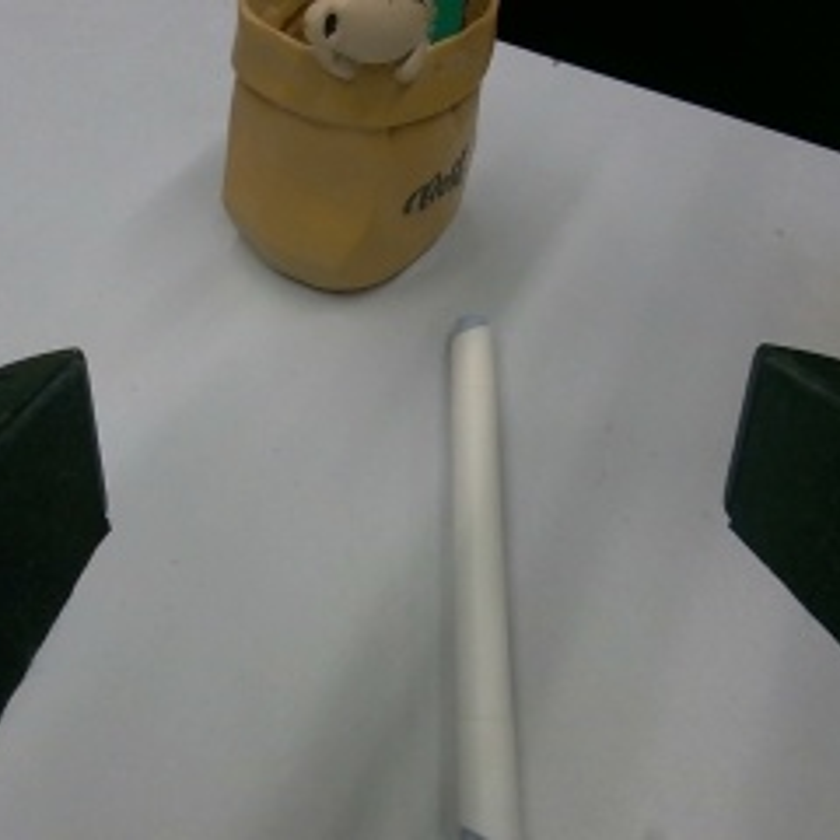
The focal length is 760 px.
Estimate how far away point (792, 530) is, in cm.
8.8
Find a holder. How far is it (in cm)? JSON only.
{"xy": [355, 159], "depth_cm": 20.7}
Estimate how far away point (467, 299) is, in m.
0.249
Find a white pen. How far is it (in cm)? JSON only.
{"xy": [481, 579], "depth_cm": 19.1}
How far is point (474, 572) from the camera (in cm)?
19.2
